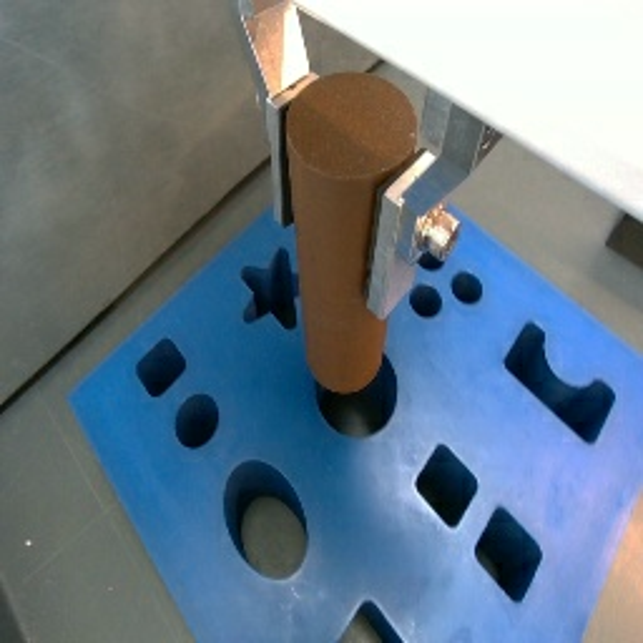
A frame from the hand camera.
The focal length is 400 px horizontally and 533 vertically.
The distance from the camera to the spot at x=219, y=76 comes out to 0.317m.
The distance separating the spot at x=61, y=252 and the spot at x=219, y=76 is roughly 0.157m.
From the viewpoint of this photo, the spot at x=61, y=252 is 0.267m away.
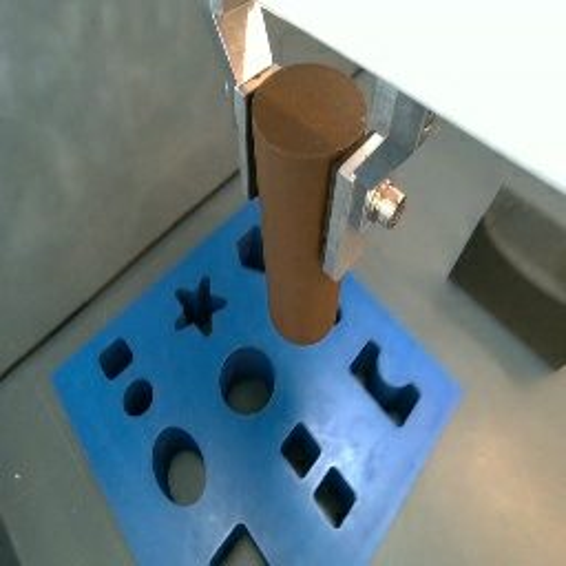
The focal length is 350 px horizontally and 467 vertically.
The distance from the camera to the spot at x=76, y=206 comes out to 0.334m.
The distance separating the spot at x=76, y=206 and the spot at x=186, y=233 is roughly 0.111m.
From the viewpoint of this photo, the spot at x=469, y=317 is 0.354m away.
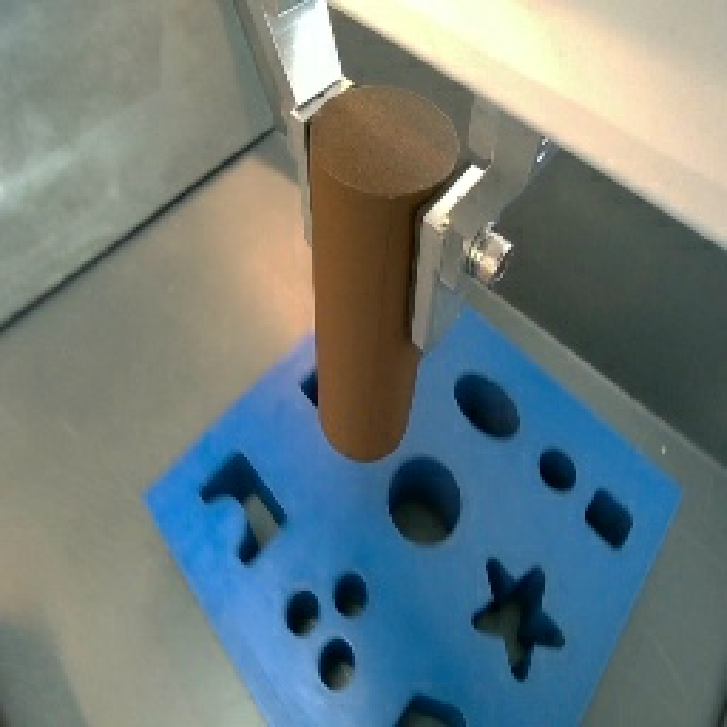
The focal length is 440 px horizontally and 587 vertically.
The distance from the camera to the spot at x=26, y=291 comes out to 0.398m.
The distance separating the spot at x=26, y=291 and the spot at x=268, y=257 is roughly 0.218m.
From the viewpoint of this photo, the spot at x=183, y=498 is 0.261m away.
